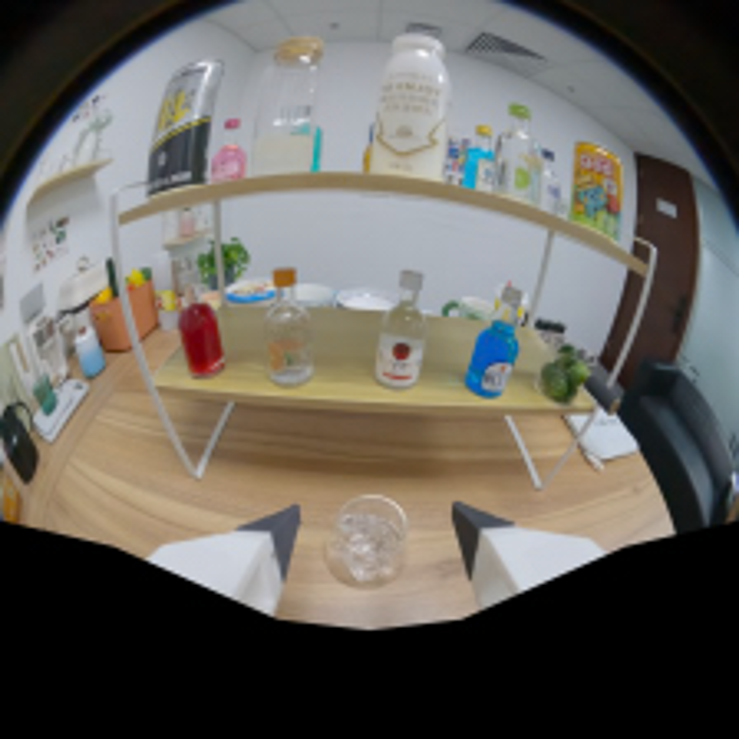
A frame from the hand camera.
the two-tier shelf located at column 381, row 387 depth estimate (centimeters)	25.2
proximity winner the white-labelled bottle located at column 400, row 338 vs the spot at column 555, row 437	white-labelled bottle located at column 400, row 338
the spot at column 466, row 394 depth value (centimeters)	25.3
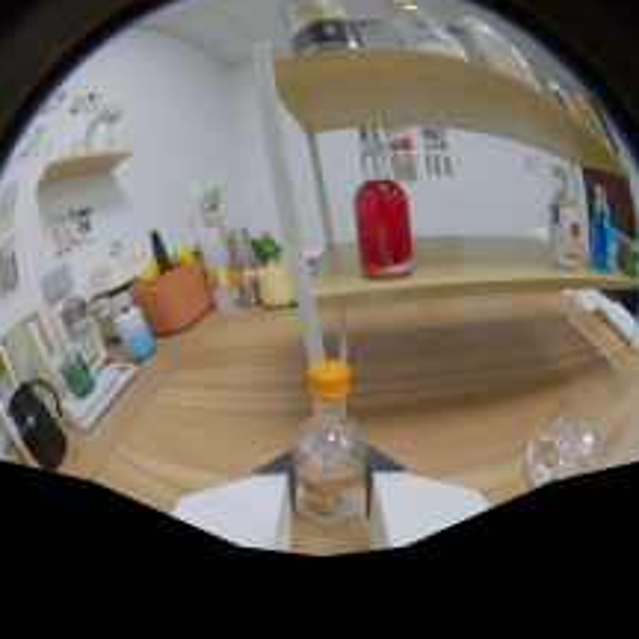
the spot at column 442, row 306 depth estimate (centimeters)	47.9
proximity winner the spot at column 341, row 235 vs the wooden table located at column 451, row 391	wooden table located at column 451, row 391
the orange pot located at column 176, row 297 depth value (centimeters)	53.6
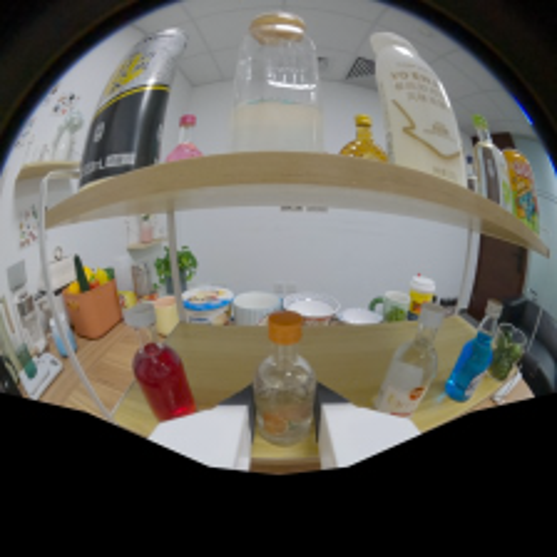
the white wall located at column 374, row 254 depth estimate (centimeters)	194.6
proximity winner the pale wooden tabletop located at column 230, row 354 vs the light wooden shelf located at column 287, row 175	light wooden shelf
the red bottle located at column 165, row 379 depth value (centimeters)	11.5
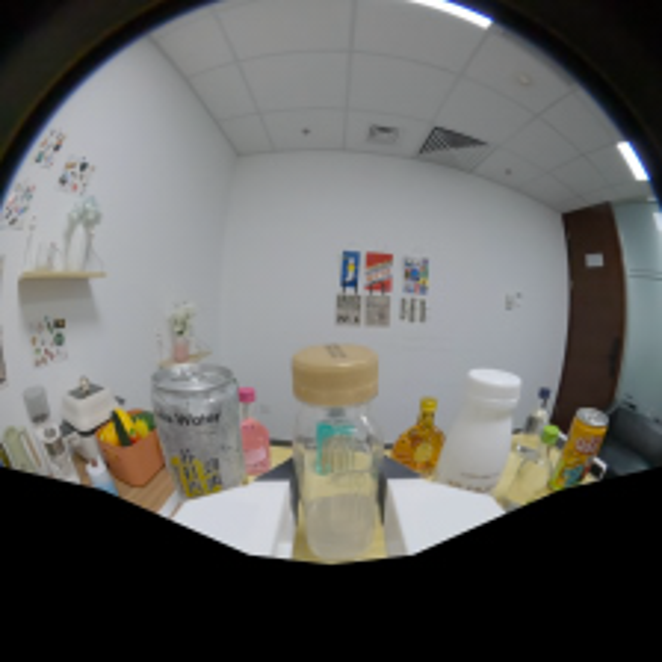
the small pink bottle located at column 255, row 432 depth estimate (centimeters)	24.7
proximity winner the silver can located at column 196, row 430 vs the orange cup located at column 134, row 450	silver can
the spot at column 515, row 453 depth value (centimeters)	26.0
